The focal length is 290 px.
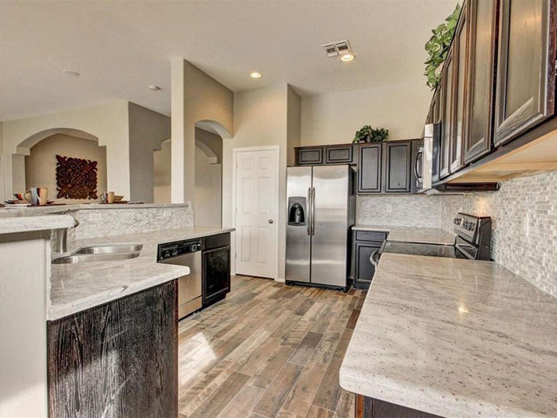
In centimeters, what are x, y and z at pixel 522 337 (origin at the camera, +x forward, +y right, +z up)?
(77, 64, -34)

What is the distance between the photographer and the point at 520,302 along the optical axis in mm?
1036

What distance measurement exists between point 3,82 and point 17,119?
233cm

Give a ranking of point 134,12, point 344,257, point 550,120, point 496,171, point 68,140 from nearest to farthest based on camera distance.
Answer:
point 550,120 < point 496,171 < point 134,12 < point 344,257 < point 68,140

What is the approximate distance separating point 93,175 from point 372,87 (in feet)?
22.5

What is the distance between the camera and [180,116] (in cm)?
353

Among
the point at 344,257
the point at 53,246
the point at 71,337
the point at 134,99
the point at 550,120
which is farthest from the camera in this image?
the point at 134,99

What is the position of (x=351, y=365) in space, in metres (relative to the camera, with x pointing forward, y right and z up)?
(0.63, 0.16, -0.35)

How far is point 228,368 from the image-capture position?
7.05 feet

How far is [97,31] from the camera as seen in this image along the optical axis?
297 cm

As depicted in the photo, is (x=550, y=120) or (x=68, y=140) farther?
(x=68, y=140)

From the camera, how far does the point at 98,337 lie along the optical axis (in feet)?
3.08

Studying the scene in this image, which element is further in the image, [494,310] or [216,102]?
[216,102]

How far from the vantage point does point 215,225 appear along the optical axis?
296 inches

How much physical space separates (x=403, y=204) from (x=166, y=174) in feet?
19.4

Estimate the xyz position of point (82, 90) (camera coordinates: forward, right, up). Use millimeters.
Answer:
(4603, -3248, 1962)

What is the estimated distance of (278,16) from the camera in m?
2.75

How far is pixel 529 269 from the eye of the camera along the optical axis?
1275 millimetres

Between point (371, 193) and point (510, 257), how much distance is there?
111 inches

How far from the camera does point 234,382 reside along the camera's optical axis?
6.51 feet

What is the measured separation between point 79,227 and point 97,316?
1.85m

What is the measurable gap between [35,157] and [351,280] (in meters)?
7.55

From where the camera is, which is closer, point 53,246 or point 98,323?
point 98,323
